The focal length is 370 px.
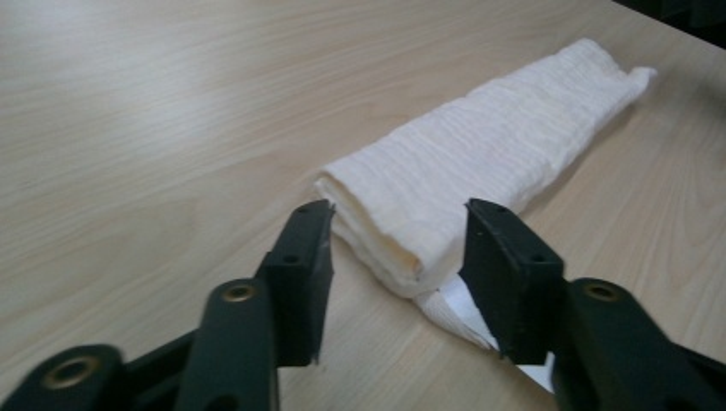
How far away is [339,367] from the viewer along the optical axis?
133mm

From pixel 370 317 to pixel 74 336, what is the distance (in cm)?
10.3

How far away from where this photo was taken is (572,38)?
1.198 feet

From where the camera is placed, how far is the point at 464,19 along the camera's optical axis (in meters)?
0.347

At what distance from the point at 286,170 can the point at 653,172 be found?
235 millimetres

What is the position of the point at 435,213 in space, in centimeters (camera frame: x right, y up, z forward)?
(3.2, -0.3, 16.2)

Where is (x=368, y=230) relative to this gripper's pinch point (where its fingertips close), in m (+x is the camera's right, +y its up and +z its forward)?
(-0.007, -0.003, 0.042)

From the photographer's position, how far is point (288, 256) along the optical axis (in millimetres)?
78

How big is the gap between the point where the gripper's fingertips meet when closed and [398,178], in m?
0.062

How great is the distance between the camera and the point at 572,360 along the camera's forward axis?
66 millimetres

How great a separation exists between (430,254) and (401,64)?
175mm

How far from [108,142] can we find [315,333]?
160 mm

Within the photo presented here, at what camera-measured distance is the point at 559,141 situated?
0.217 metres

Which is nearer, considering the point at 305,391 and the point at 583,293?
the point at 583,293

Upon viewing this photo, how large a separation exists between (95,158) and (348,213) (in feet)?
0.395

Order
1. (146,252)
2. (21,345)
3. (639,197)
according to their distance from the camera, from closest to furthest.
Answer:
(21,345) → (146,252) → (639,197)

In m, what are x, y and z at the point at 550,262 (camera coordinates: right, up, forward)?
(0.036, -0.011, 0.071)

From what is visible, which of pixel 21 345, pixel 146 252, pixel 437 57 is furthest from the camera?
pixel 437 57

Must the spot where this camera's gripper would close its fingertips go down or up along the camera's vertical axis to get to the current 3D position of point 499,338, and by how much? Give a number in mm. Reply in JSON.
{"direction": "down", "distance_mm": 22}

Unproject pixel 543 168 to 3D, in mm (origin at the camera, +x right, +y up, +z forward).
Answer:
(98, 20, 201)

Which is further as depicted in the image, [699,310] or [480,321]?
[699,310]

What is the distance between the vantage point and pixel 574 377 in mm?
65

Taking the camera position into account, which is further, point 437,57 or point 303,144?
point 437,57

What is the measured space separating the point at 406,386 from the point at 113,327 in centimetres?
10.5

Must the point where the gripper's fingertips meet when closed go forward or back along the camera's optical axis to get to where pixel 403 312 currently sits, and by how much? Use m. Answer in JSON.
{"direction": "forward", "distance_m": 0.037}

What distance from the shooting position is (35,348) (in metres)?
0.120

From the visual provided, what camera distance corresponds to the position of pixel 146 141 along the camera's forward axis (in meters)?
0.182
